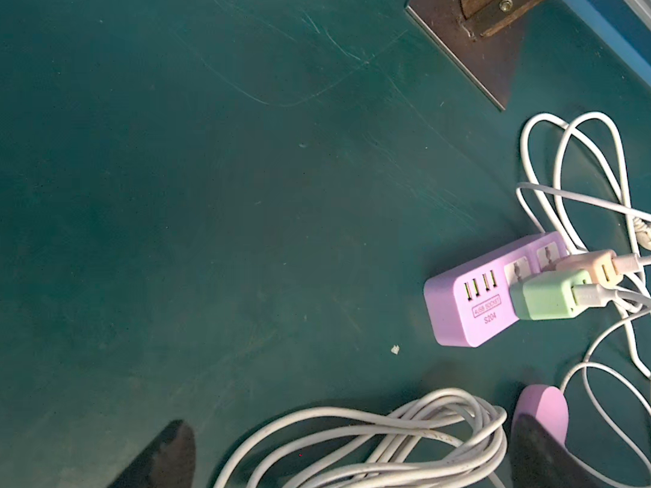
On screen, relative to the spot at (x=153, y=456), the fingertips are higher.
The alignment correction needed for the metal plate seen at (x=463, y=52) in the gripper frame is 4.2 inches to the right and 1.1 inches up.
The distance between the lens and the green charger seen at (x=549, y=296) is 11.3 inches.
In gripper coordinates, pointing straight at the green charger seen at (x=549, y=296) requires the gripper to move down.
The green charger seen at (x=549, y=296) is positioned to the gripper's right.
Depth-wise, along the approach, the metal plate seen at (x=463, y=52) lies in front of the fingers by 13.2 inches.
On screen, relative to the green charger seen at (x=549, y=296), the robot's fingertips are lower.
